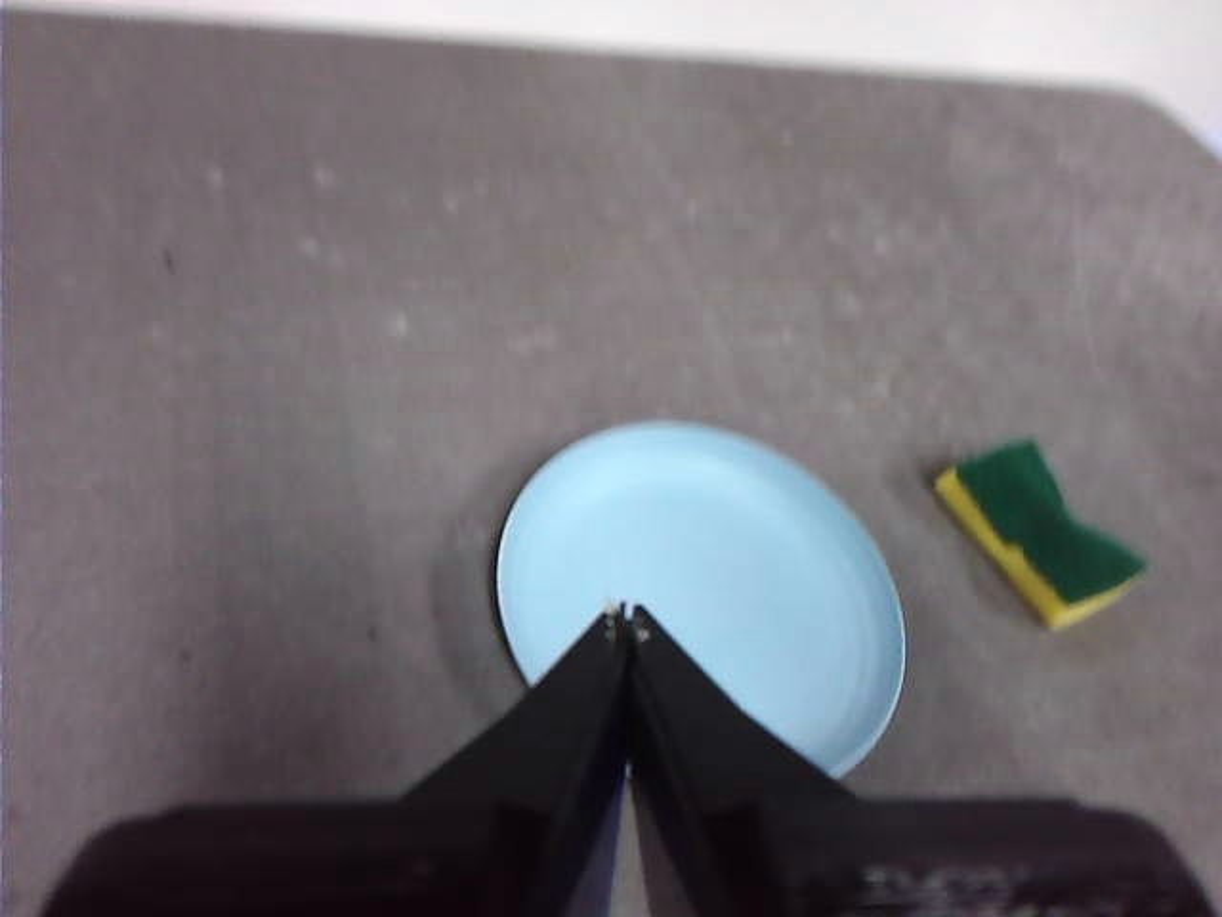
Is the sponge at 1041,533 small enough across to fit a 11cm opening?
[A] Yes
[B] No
[A] Yes
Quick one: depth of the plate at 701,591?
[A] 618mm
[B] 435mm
[B] 435mm
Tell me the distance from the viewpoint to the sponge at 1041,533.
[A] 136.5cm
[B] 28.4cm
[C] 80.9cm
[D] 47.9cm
[D] 47.9cm
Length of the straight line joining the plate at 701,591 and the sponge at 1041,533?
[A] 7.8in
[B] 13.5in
[A] 7.8in
